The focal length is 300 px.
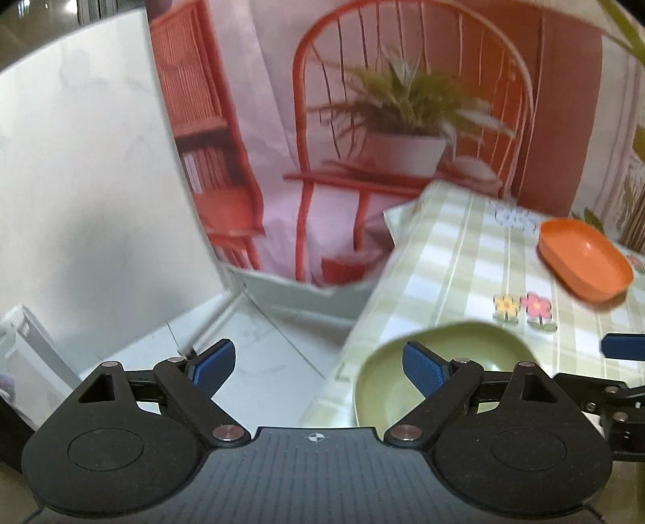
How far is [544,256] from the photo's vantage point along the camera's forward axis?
322 millimetres

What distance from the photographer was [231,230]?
0.75m

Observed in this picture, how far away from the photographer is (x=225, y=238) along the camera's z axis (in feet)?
2.55

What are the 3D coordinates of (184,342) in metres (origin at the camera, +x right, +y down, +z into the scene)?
(-0.432, 0.226, 0.896)

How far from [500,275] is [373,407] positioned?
0.762 feet

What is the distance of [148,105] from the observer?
0.59m

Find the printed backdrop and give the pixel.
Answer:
[363,100]

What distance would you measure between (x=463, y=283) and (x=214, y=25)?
1.914 ft

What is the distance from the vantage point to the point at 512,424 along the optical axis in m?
0.05

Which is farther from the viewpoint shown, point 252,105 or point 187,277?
point 187,277

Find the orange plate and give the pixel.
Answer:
[584,262]

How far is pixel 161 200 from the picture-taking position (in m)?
0.76

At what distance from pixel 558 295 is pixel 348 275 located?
0.42m

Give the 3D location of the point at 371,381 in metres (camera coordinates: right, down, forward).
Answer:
(0.043, 0.087, 0.231)

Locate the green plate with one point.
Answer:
[463,350]

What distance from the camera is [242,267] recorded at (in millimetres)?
826

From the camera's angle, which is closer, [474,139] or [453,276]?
[453,276]

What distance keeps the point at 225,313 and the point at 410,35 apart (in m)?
0.93

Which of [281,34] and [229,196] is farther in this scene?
[229,196]

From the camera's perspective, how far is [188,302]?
983 mm
